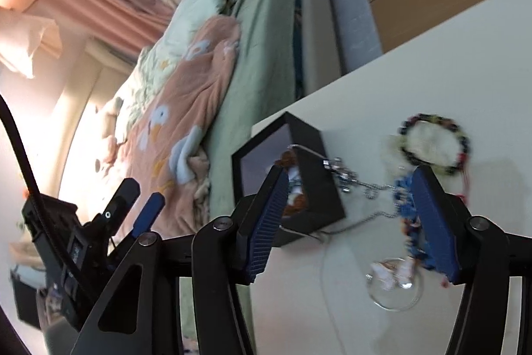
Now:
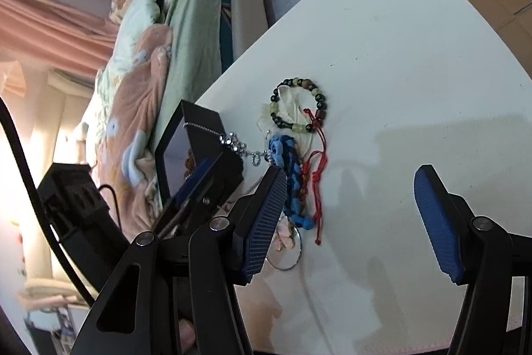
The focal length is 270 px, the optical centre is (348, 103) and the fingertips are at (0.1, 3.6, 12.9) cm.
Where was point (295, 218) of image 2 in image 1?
[429, 261]
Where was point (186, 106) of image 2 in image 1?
[289, 120]
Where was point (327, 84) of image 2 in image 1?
[468, 126]
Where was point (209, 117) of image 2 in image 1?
[310, 136]
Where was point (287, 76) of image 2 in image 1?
[420, 111]
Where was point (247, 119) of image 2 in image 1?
[359, 145]
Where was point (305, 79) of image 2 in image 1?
[445, 119]
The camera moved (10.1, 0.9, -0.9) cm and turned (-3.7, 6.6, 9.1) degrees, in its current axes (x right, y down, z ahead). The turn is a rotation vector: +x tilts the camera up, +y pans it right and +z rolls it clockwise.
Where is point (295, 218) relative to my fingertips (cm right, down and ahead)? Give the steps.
In image 1: (429, 261)
Lens distortion: too large to triangulate
Estimated depth ~ 19.5 cm
Right of the camera ~ -4.1 cm
Down from the camera ~ 9.0 cm
Offset = (right, down, depth) - fingertips = (-4.1, 9.0, 19.5) - (0.1, 3.6, 12.9) = (-4.2, 5.4, 6.6) cm
Between the fingers? no
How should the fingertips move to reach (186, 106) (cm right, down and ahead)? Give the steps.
In image 1: (289, 120)
Lens distortion: too large to triangulate
Estimated depth ~ 28.0 cm
Right of the camera ~ -19.3 cm
Down from the camera ~ 0.3 cm
Offset = (right, down, depth) - fingertips = (-19.3, 0.3, 28.0) - (0.1, 3.6, 12.9) = (-19.4, -3.3, 15.1) cm
Between the fingers? no
